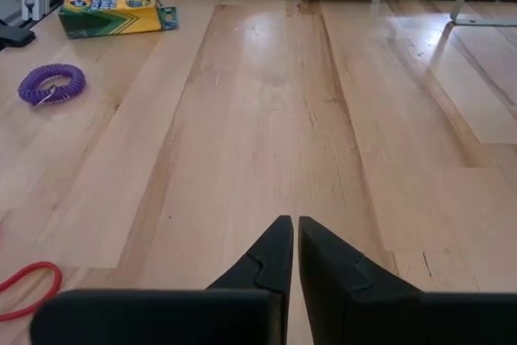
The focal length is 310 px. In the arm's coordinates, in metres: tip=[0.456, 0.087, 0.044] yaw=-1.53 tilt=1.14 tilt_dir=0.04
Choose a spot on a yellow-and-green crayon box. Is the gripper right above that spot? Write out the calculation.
Yellow-and-green crayon box: at (93, 18)
Where the gripper would land: (290, 294)
Offset right in the picture ≈ -0.199 m
Offset up in the picture ≈ 0.279 m
Picture right, in the arm's axes = (cos(yaw), sin(yaw)) = (cos(-1.53), sin(-1.53)) = (0.041, -0.999)
Picture up, in the arm's axes = (-sin(yaw), cos(yaw)) = (0.999, 0.041)
Move = offset right * picture right + offset up * picture up = -0.199 * (0.041, -0.999) + 0.279 * (0.999, 0.041) = (0.271, 0.210) m
Target = tip + move = (0.456, 0.087) + (0.271, 0.210) = (0.727, 0.297) m
Length of the move = sqrt(0.271^2 + 0.210^2) = 0.343 m
Lined up (within 0.02 m)? 0.343 >= 0.02, so no
